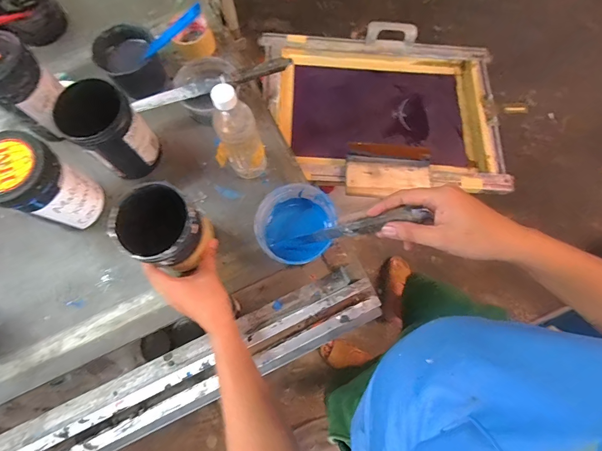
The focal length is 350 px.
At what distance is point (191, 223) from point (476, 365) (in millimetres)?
370

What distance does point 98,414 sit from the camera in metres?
0.526

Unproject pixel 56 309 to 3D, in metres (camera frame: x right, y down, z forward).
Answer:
(-0.412, 0.142, 0.589)

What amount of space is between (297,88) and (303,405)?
3.791ft

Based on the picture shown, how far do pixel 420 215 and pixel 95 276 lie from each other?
1.798ft

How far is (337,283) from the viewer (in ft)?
1.947

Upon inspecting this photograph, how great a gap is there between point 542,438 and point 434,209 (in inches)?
8.34

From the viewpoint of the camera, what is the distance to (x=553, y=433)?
23.2 centimetres

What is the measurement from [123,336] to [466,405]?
51.3cm

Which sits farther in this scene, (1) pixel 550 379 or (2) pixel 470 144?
(2) pixel 470 144

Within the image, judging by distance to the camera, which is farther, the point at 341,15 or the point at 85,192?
the point at 341,15

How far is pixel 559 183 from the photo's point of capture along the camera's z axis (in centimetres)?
148.5

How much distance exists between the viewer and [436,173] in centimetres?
76.5

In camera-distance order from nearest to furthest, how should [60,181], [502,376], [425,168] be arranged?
[502,376] < [60,181] < [425,168]

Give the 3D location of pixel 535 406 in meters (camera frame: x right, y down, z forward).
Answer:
(0.174, 0.134, 0.258)

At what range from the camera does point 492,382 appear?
12.06 inches

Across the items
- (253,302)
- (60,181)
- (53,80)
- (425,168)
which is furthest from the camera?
(253,302)

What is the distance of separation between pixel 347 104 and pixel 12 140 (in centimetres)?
62.8

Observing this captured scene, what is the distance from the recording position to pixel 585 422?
0.224 meters

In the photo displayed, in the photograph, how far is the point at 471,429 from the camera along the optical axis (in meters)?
0.274

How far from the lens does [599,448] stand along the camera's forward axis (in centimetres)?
20.5

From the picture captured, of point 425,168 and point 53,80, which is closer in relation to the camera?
point 53,80

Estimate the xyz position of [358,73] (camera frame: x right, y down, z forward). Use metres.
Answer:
(0.137, -0.363, 0.831)
